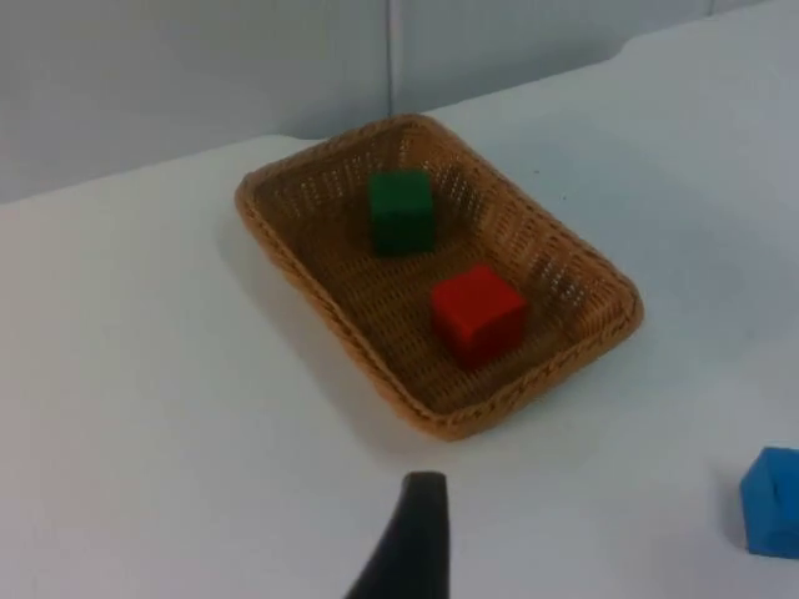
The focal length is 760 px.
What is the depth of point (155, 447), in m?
0.533
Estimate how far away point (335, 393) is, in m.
0.561
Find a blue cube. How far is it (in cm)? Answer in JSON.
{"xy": [773, 501], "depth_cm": 45.7}
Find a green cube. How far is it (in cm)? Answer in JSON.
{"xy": [402, 210], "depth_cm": 59.5}
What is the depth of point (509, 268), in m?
0.620
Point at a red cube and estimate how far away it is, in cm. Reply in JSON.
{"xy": [477, 313], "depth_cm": 52.8}
